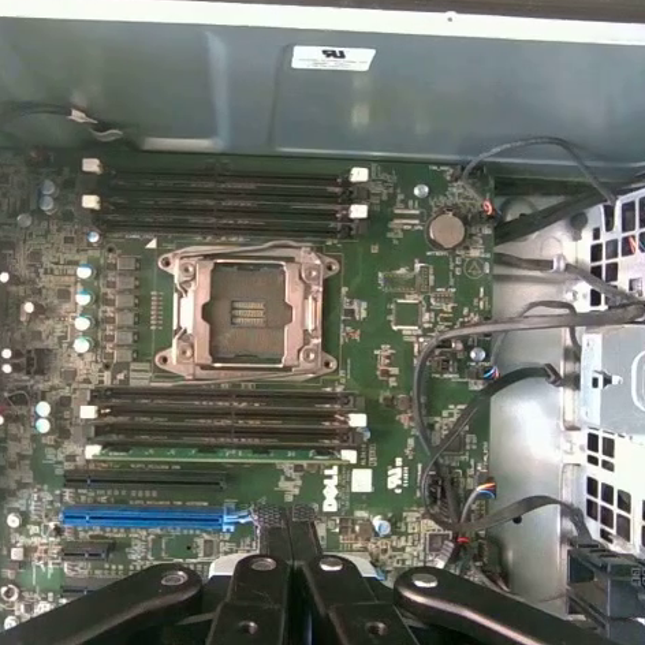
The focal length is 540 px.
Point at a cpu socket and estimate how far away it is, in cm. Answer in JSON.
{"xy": [249, 304], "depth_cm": 31.1}
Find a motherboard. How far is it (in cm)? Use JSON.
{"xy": [200, 325], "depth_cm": 30.4}
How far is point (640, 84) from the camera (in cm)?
21.2
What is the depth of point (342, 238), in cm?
31.5
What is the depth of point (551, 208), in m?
0.332
